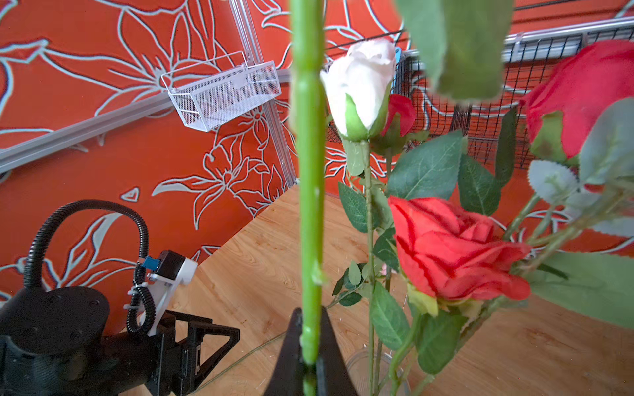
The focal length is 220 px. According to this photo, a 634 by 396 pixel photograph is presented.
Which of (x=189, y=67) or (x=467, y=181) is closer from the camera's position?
(x=467, y=181)

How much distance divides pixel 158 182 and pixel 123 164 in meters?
0.086

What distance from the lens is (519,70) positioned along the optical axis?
35.1 cm

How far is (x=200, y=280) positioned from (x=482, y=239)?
689 millimetres

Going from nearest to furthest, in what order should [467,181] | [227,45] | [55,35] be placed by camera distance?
[467,181] → [55,35] → [227,45]

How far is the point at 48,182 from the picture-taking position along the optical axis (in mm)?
461

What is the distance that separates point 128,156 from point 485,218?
700 millimetres

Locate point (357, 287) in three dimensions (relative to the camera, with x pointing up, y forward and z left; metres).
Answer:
(-0.199, 0.485, -0.106)

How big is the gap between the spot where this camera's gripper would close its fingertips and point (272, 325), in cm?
46.1

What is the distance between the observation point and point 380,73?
0.499ft

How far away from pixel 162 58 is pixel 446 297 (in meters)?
0.720

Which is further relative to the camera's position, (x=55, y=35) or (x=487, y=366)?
(x=55, y=35)

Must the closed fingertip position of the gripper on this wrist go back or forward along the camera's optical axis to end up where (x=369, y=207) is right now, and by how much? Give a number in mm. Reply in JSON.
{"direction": "forward", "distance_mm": 94}

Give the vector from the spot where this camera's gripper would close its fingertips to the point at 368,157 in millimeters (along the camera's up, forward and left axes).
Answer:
(75, 84, -48)

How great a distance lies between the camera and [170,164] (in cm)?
62.2

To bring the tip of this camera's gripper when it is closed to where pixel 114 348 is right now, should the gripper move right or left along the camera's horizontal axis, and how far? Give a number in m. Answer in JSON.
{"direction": "left", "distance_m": 0.207}

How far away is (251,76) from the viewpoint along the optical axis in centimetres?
56.5

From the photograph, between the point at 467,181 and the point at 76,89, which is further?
the point at 76,89

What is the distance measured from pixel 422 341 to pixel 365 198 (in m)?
0.105

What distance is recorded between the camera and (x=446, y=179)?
15.6cm

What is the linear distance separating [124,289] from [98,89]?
0.477 m

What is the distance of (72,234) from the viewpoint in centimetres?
50.8

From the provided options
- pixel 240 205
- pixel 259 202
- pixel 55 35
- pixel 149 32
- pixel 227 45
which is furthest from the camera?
pixel 259 202

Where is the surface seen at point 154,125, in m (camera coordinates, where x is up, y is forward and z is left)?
(0.160, 0.574, 0.402)

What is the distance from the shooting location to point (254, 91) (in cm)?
58.3

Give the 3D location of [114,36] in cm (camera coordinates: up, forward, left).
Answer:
(31.8, 48.6, 42.7)

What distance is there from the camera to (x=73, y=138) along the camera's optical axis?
0.458 metres
